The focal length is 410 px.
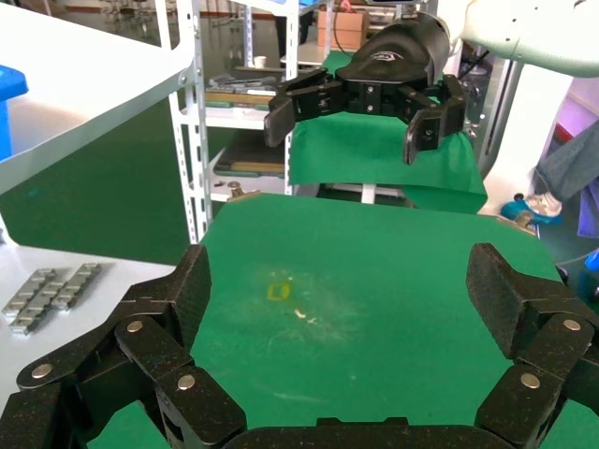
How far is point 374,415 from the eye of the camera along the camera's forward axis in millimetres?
439

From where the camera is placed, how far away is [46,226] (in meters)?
2.038

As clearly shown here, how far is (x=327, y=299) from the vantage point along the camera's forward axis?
1.917ft

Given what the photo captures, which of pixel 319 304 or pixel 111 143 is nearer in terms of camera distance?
pixel 319 304

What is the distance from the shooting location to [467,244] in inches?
28.14

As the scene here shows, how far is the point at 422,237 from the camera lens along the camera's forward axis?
0.726m

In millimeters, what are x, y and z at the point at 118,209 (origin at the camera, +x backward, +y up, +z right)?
(-2193, 82, -965)

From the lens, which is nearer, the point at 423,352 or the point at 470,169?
the point at 423,352

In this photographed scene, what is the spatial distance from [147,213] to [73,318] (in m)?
1.555

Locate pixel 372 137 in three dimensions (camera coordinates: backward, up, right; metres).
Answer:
(-1.320, 0.284, 0.236)

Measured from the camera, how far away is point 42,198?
224.7 cm

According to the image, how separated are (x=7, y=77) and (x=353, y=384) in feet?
1.414

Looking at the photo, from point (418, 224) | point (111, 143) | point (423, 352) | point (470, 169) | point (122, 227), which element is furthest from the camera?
point (111, 143)

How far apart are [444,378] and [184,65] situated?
1.776 ft

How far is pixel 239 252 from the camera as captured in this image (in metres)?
0.670

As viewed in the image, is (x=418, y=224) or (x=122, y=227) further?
(x=122, y=227)

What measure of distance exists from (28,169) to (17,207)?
223.9 cm

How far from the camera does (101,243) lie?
6.375 feet

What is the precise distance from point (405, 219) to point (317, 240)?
189mm

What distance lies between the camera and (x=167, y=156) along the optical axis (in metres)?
2.739

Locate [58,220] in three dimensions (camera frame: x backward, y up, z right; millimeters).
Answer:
(-2090, 21, -1225)

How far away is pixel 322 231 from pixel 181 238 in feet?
4.637

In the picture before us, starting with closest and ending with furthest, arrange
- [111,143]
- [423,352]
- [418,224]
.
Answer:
[423,352] → [418,224] → [111,143]
